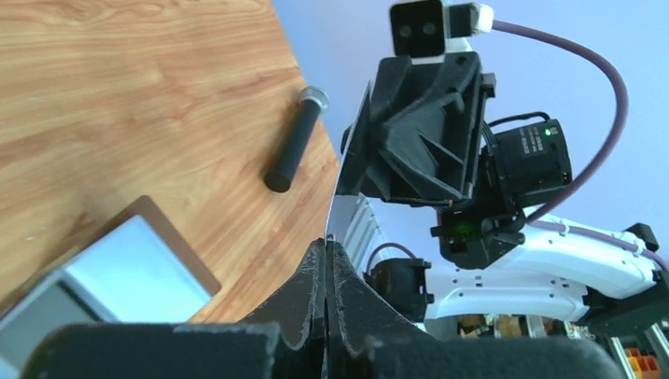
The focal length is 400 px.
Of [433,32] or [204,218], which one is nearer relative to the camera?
[433,32]

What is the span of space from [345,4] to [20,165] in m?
0.58

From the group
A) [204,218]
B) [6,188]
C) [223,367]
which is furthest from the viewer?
[204,218]

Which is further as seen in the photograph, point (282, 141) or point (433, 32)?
point (282, 141)

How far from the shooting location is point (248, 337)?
0.03 meters

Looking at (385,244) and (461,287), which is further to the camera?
(385,244)

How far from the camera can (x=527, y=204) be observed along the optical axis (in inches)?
13.16

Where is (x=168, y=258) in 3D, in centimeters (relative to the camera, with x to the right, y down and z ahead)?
(-12.4, 5.1, 29.8)

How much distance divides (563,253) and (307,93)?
0.43 m

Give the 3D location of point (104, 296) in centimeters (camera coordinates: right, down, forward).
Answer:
(-16.4, 7.6, 28.1)

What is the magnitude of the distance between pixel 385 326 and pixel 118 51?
15.57 inches

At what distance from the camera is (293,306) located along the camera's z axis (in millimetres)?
85

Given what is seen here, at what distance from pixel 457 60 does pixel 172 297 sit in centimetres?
26.8

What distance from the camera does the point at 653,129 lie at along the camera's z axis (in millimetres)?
643

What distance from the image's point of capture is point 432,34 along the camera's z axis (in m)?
0.30

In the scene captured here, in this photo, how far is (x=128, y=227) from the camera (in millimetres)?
278

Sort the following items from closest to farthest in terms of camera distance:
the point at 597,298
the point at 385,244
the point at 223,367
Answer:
1. the point at 223,367
2. the point at 597,298
3. the point at 385,244

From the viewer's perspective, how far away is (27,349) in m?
0.23

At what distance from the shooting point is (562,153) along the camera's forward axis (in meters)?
0.30

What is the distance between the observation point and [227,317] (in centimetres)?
40.4

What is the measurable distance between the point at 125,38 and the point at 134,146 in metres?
0.11

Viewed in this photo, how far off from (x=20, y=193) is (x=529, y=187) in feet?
1.20

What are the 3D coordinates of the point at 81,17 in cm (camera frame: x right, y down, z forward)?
(-21.9, -14.9, 34.7)
